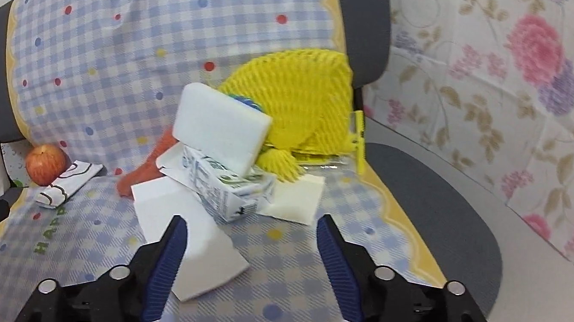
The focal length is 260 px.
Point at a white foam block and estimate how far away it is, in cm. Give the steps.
Location: (213, 123)
Endpoints: (178, 108), (260, 149)
Size in pixels = √((260 − 178)² + (149 − 108)²) = 92 px
Physical size ≈ 10.2 cm
Depth = focal length × physical size ÷ size in pixels = 260 × 10.2 ÷ 92 = 28.8 cm
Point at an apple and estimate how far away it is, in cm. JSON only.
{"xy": [47, 162], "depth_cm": 34.7}
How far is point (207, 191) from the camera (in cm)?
27.6
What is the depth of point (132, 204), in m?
0.309
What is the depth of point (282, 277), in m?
0.213
